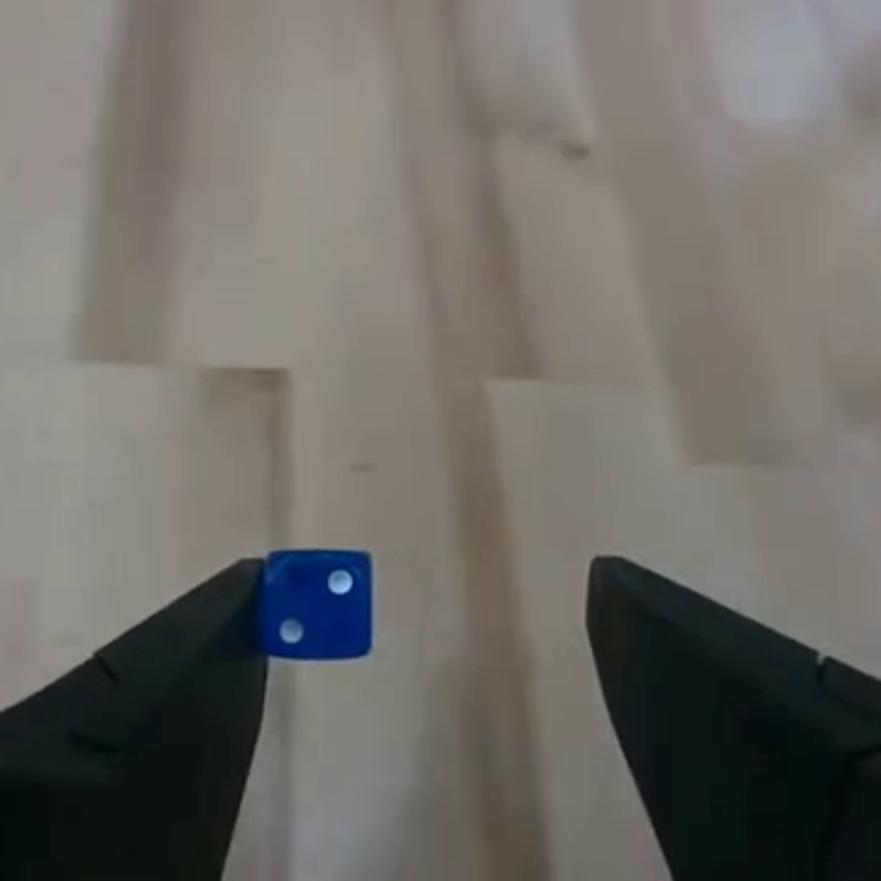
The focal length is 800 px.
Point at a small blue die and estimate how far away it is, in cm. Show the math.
Position in the image: (316, 608)
Endpoints: (314, 549), (314, 659)
Apparent size = 659 − 549 = 110 px
Actual size ≈ 1.3 cm
Depth = focal length × actual size ÷ apparent size = 800 × 1.3 ÷ 110 = 9.5 cm
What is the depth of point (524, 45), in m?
0.229
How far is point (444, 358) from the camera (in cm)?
17.4
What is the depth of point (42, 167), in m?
0.179
